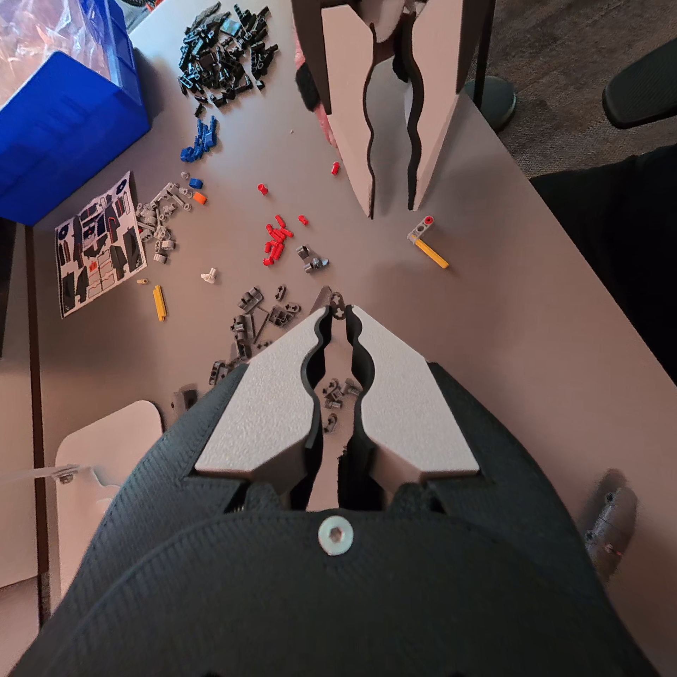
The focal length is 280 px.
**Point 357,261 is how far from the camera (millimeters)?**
Approximately 245 mm.

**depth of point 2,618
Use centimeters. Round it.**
Approximately 32 cm.

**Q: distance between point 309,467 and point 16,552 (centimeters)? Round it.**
Approximately 50 cm.

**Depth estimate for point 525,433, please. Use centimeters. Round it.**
Approximately 18 cm.

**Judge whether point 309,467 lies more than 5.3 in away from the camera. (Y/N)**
N.

